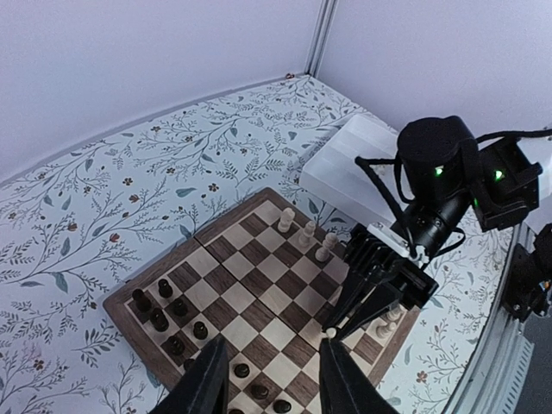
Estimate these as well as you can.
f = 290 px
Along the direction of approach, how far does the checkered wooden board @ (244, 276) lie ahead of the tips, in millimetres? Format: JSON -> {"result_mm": 208}
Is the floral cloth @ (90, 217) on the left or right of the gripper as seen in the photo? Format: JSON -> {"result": "left"}
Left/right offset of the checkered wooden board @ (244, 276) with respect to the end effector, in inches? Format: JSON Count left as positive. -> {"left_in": 1.4}
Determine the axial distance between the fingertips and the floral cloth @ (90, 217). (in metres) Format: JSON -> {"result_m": 0.269}
